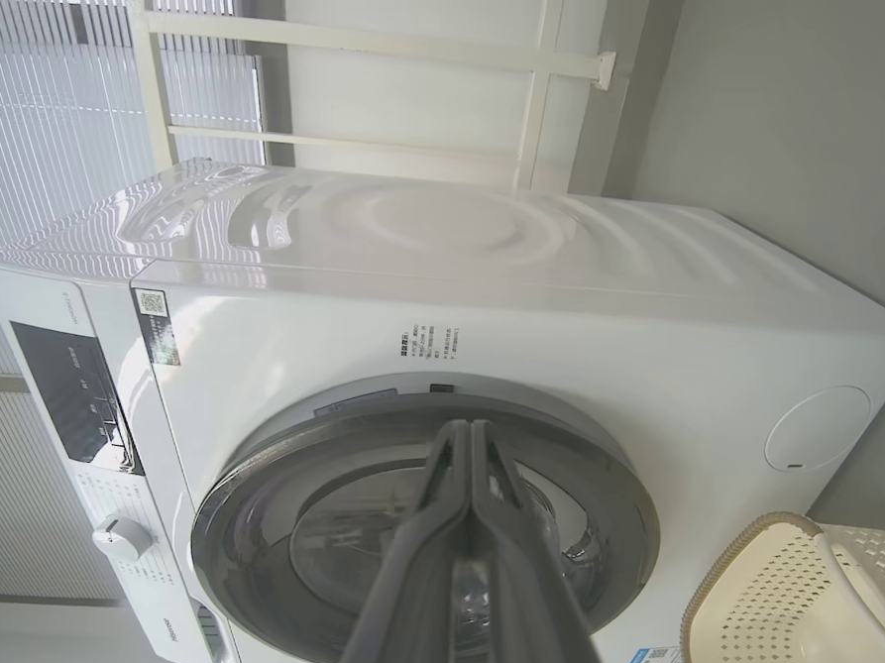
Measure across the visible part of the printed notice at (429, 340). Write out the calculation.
True size ≈ 4.8 cm
Endpoints: (400, 338), (459, 344)
Size in the image = √((459 - 400)² + (344 - 338)²) = 59 px
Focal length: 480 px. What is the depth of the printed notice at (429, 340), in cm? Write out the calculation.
Distance from the camera = focal length · true size / size in the image = 480 · 4.8 / 59 = 39.1 cm
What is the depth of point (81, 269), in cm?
36.8
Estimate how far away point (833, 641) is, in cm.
51.3
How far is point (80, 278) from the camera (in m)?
0.357
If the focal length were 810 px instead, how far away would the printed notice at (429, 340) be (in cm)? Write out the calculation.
Distance from the camera = focal length · true size / size in the image = 810 · 4.8 / 59 = 65.9 cm
